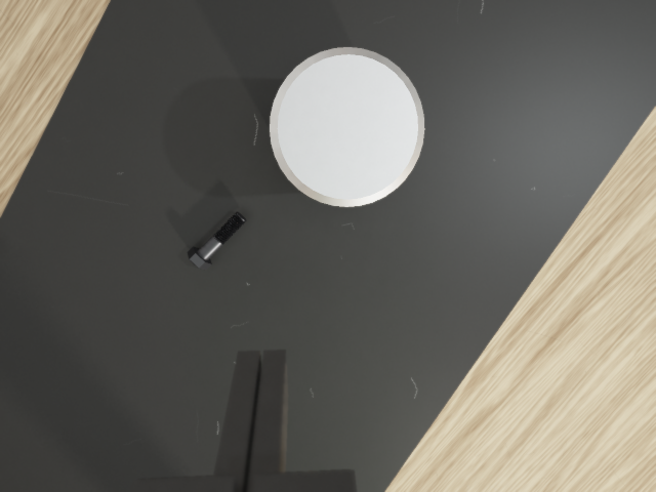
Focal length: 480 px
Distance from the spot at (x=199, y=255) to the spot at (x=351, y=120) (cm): 15.9
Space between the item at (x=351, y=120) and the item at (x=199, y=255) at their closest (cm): 4.7
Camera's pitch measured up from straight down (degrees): 11
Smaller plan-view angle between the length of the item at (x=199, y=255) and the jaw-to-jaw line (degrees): 43
